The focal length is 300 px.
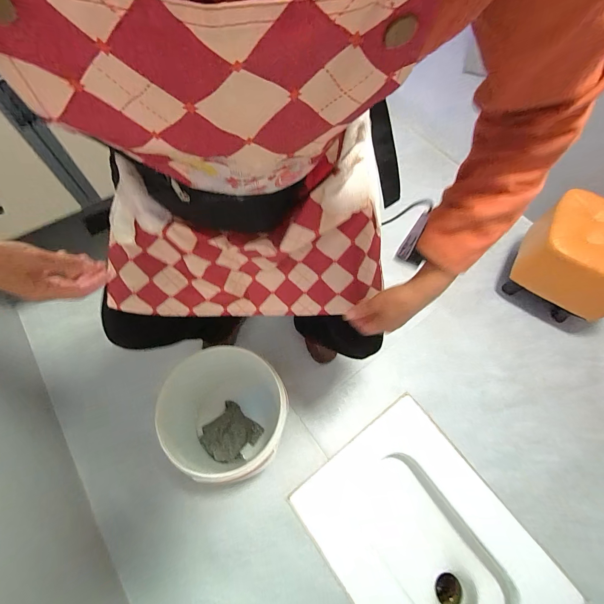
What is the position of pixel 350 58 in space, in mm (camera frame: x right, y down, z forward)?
(25, -126, 155)

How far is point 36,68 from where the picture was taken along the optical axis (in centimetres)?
14.8

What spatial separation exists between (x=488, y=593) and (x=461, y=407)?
0.467 meters

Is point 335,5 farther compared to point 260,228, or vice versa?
point 260,228

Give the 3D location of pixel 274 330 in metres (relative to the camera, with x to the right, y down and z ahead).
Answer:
(-0.090, 0.091, 0.963)

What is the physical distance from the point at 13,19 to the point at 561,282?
1.180 meters

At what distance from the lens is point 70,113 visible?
177mm

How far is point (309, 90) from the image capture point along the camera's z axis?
0.565 feet

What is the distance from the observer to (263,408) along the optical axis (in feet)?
2.854

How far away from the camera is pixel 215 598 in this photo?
0.682 meters

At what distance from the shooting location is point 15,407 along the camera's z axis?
2.507 ft

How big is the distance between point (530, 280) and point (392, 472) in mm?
746

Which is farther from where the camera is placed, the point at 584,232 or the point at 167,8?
the point at 584,232

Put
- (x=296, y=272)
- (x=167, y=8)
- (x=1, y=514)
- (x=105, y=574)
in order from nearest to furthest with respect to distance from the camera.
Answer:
1. (x=167, y=8)
2. (x=296, y=272)
3. (x=1, y=514)
4. (x=105, y=574)

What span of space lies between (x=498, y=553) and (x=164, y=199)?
3.647ft

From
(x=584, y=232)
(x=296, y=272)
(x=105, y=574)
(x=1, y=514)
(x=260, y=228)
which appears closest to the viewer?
(x=260, y=228)

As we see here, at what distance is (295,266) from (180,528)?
0.744 m

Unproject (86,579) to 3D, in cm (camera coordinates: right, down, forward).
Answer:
(-48.2, 62.2, 67.2)

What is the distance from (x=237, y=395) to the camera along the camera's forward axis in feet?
2.878

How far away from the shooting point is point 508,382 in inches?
37.89

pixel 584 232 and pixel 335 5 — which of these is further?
pixel 584 232

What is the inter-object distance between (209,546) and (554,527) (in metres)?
0.881

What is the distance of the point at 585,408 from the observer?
0.928m
